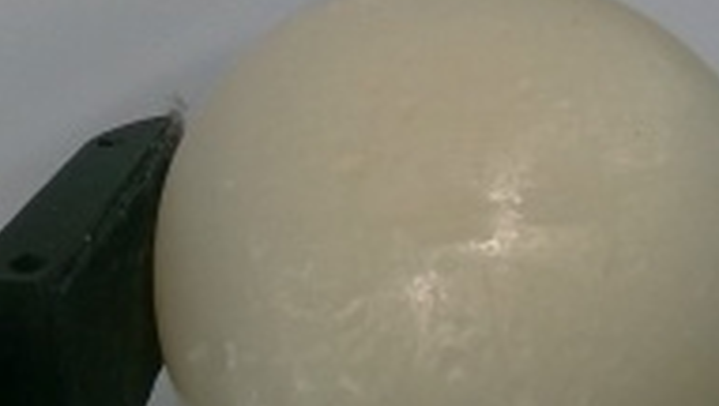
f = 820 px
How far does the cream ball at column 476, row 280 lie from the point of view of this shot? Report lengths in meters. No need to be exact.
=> 0.07 m.
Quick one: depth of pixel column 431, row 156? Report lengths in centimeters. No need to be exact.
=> 7 cm.
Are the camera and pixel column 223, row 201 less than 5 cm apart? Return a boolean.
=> False
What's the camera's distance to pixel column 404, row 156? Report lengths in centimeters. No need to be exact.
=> 7 cm.
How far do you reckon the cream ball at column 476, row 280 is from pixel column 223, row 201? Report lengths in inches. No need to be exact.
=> 1 in.
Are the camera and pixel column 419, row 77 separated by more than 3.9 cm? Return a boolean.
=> True
